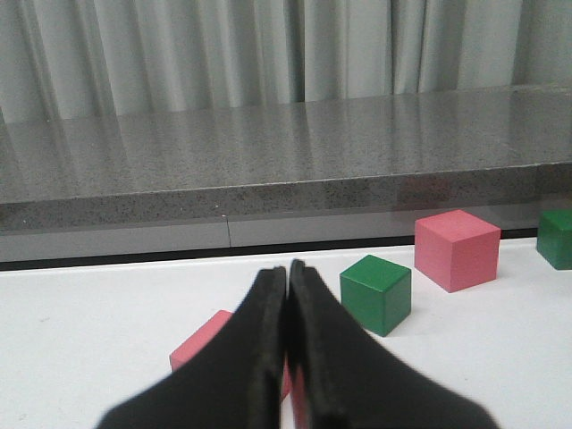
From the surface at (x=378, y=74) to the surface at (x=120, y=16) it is 65 centimetres.
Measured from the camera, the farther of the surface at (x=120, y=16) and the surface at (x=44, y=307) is the surface at (x=120, y=16).
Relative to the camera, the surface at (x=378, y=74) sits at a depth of 111 centimetres.
